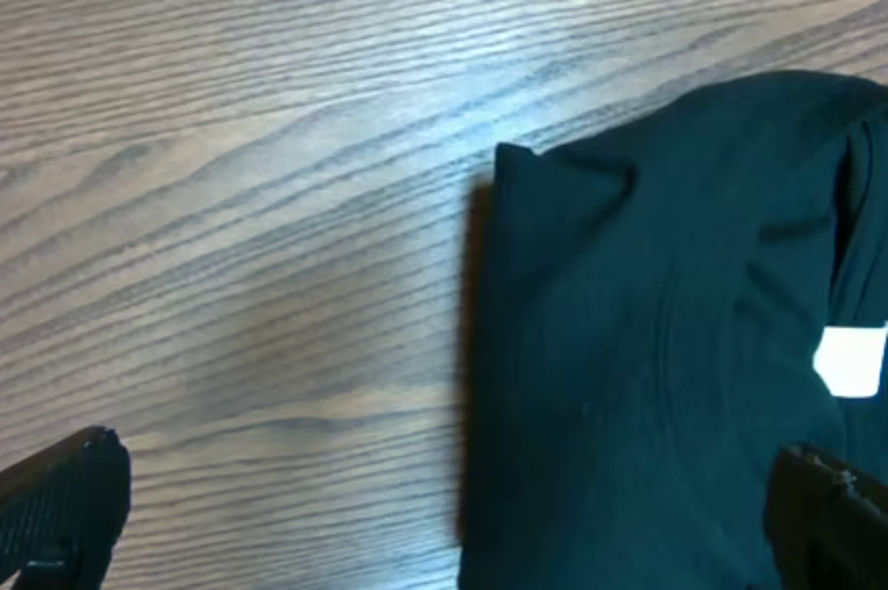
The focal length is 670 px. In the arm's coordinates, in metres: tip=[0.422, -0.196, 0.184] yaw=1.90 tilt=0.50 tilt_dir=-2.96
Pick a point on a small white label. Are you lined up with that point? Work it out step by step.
Small white label: at (851, 349)
Going straight down, the gripper lands at: (412, 327)
Error right in the picture ~ 0.163 m
Error up in the picture ~ -0.004 m
Picture right, in the arm's axes = (cos(yaw), sin(yaw)) = (cos(1.90), sin(1.90)) = (-0.323, 0.946)
Picture up, in the arm's axes = (-sin(yaw), cos(yaw)) = (-0.946, -0.323)
Move = error right * picture right + error up * picture up = 0.163 * (-0.323, 0.946) + (-0.004) * (-0.946, -0.323) = (-0.049, 0.155) m
New position = tip + move = (0.422, -0.196) + (-0.049, 0.155) = (0.373, -0.041) m
Length of the move = sqrt((-0.049)**2 + 0.155**2) = 0.163 m
Lined up (within 0.02 m)? 0.163 >= 0.02, so no
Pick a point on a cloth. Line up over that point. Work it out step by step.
Cloth: at (701, 232)
Going straight down, the gripper lands at: (412, 327)
Error right in the picture ~ 0.091 m
Error up in the picture ~ 0.039 m
Picture right, in the arm's axes = (cos(yaw), sin(yaw)) = (cos(1.90), sin(1.90)) = (-0.323, 0.946)
Picture up, in the arm's axes = (-sin(yaw), cos(yaw)) = (-0.946, -0.323)
Move = error right * picture right + error up * picture up = 0.091 * (-0.323, 0.946) + 0.039 * (-0.946, -0.323) = (-0.066, 0.073) m
New position = tip + move = (0.422, -0.196) + (-0.066, 0.073) = (0.356, -0.123) m
Length of the move = sqrt((-0.066)**2 + 0.073**2) = 0.098 m
Already lined up (within 0.02 m)? 0.098 >= 0.02, so no
